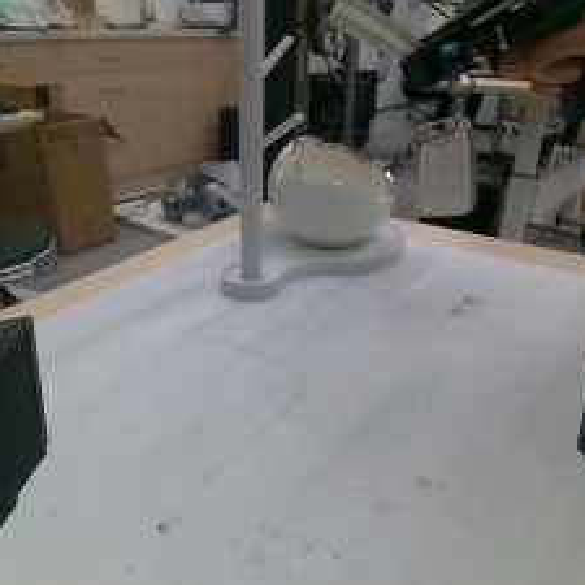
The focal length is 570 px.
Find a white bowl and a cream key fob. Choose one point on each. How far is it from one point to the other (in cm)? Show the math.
White bowl: at (328, 188), depth ~ 55.2 cm
Cream key fob: at (443, 154), depth ~ 38.5 cm
Difference in the image plane ~ 5.8 cm
Depth difference = 55.2 - 38.5 = 16.7 cm
Distance = sqrt(difference in the image plane**2 + depth difference**2) = sqrt(5.8**2 + 16.7**2) = 17.7 cm
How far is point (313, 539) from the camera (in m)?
0.282
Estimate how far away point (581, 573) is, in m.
0.265
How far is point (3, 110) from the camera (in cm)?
156.9
